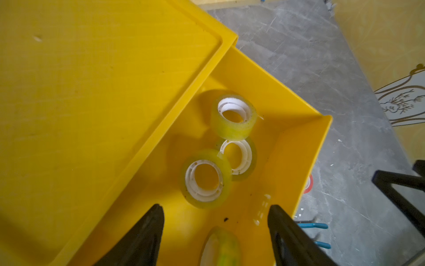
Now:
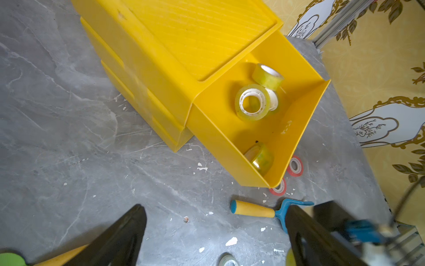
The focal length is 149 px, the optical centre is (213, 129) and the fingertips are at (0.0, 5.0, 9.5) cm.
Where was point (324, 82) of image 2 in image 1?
[322, 118]
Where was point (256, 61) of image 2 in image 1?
[217, 87]
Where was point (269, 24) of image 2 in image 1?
[209, 47]
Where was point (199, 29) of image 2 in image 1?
[59, 123]
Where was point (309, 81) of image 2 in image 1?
[298, 114]
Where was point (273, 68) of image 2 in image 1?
[241, 97]
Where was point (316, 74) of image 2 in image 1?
[306, 106]
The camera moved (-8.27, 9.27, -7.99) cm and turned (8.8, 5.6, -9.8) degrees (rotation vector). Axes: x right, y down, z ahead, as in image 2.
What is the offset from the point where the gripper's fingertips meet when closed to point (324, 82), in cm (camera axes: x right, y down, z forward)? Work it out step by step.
Match in image 1: (322, 118)
Lens distortion: small
Without the rotation = (322, 118) rotated by (-8.8, -5.6, 9.8) degrees = (300, 157)
Shift in y = 157 - 82 = 75 px
Pixels from centre = 157 - 129 = 28 px
Depth = (focal length * move down - pixels from centre * move ahead) / shift = (149 * 9.27 - 28 * (-7.99)) / 75 = (1381.23 - (-223.72)) / 75 = 1604.95 / 75 = 21.4 cm
Right of the camera ≈ 16.0 cm
Down from the camera ≈ -6.2 cm
Offset = (right, down, depth) - fingertips = (16.0, -6.2, 21.4) - (0.0, 5.0, 9.5) = (16.0, -11.2, 11.9) cm
Between the fingers? no
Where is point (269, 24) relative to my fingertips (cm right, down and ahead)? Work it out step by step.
Match in image 1: (209, 47)
Lens distortion: small
Without the rotation = (209, 47) rotated by (-8.8, -5.6, 9.8) degrees = (206, 74)
Shift in x = 206 - 269 = -63 px
Pixels from centre = 206 - 213 = -7 px
Depth = (focal length * move right - pixels from centre * move ahead) / shift = (149 * (-8.27) - (-7) * (-7.99)) / (-63) = (-1232.23 - 55.93) / (-63) = -1288.16 / (-63) = 20.4 cm
Right of the camera ≈ 7.7 cm
Down from the camera ≈ -13.5 cm
Offset = (right, down, depth) - fingertips = (7.7, -13.5, 20.4) - (0.0, 5.0, 9.5) = (7.7, -18.5, 10.9) cm
Between the fingers? no
